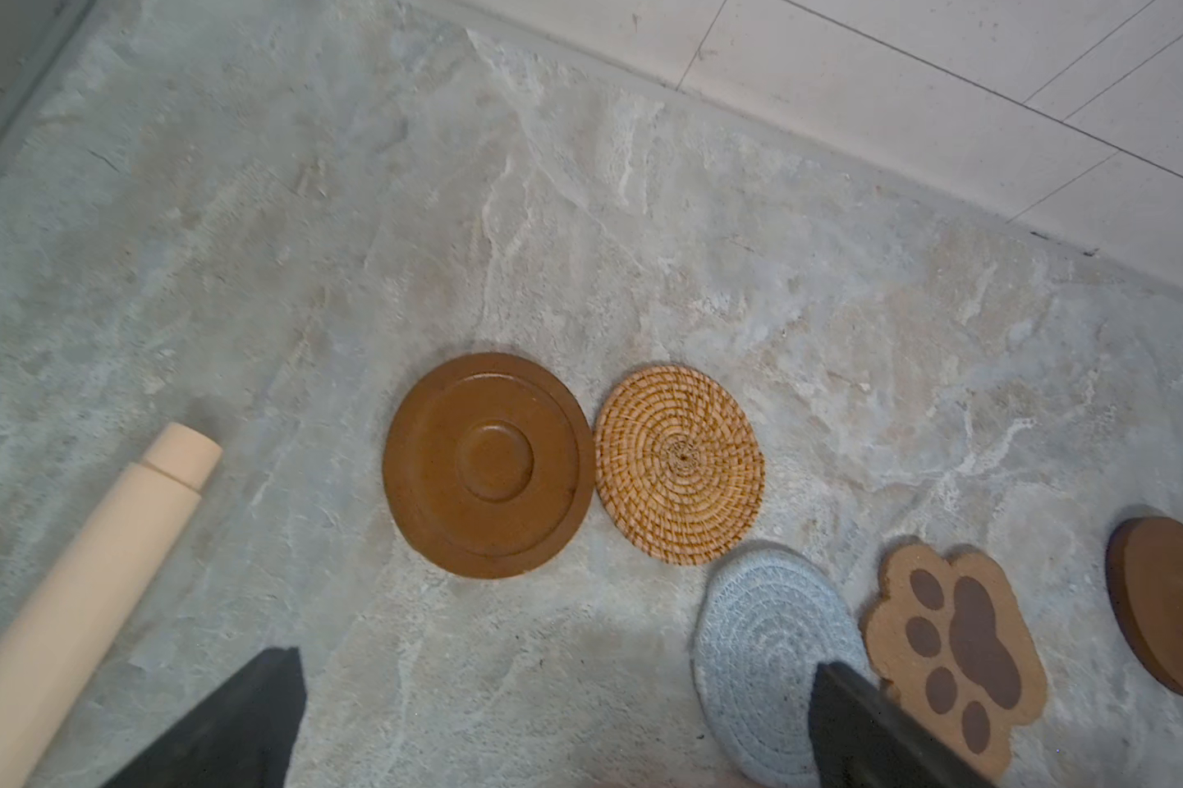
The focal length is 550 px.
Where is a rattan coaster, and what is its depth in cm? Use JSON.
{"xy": [680, 464], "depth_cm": 31.9}
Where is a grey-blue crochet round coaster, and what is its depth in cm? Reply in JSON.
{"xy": [778, 625], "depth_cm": 30.2}
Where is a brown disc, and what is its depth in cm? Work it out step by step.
Location: (488, 457)
Opposite edges: (384, 473), (593, 457)
Apparent span = √((593 − 384)² + (473 − 457)²) = 210 px
True span ≈ 10.8 cm
Depth = focal length × true span ÷ apparent span = 550 × 10.8 ÷ 210 = 28.3 cm
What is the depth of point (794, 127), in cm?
46.0
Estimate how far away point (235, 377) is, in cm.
27.6
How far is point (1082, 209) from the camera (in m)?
0.483
